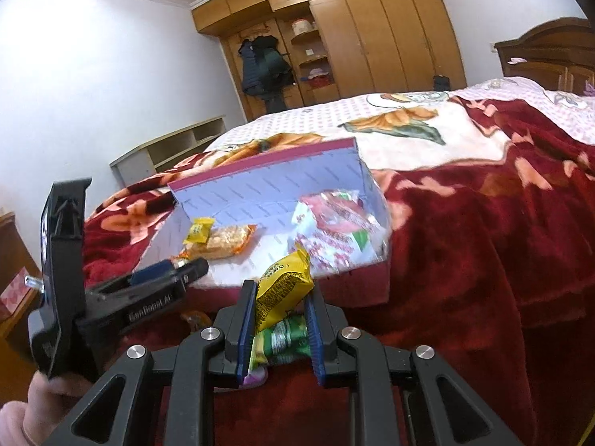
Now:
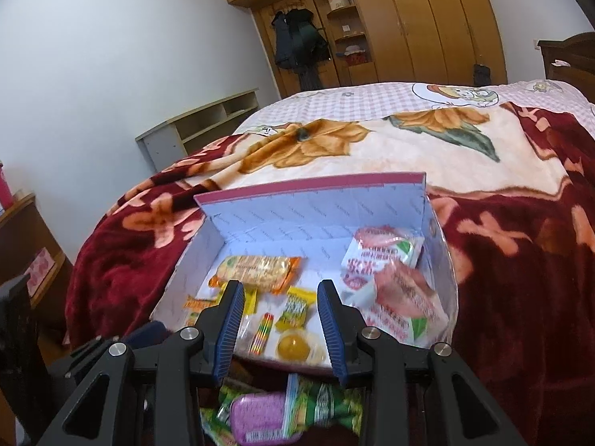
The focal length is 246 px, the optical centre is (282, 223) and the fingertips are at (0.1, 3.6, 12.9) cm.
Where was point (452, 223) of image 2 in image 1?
[392, 186]
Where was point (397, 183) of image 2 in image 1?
[334, 150]
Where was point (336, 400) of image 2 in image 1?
[292, 327]
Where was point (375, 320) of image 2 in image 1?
[321, 244]
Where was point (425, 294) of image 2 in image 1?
[360, 214]
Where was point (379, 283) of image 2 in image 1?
[315, 212]
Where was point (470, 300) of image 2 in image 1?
[412, 234]
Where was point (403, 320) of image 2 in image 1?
[346, 237]
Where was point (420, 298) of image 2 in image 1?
[355, 216]
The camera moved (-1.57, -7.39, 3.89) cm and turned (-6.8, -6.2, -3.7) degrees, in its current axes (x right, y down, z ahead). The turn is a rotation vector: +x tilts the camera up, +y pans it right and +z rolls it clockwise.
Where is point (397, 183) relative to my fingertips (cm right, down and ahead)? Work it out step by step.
Match in image 1: (334, 150)
Lens distortion: small
With the camera's turn undone = (334, 150) rotated by (6.8, 6.2, 3.7) degrees = (372, 119)
Disparity in y = 119 - 183 = -64 px
Pixels from centre = 119 - 223 = -104 px
Depth = (focal length * move down - pixels from centre * move ahead) / disparity = (246 * (-7.39) - (-104) * 3.89) / (-64) = (-1817.94 - (-404.56)) / (-64) = -1413.38 / (-64) = 22.1 cm
Right of the camera ≈ 11.3 cm
Down from the camera ≈ -3.9 cm
From the fingertips = (right, down, depth) - fingertips = (11.3, -3.9, 22.1) - (0.1, 3.6, 12.9) = (11.2, -7.5, 9.2) cm
Between the fingers? no
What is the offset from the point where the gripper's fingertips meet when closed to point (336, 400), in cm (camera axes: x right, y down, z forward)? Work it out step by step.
Match in image 1: (292, 327)
Lens distortion: too large to triangulate
Depth ≈ 14.6 cm
Right of the camera ≈ 4.0 cm
Down from the camera ≈ 13.3 cm
From the fingertips = (right, down, depth) - fingertips = (4.0, 13.3, 14.6) - (0.1, 3.6, 12.9) = (3.9, 9.7, 1.7) cm
Between the fingers? no
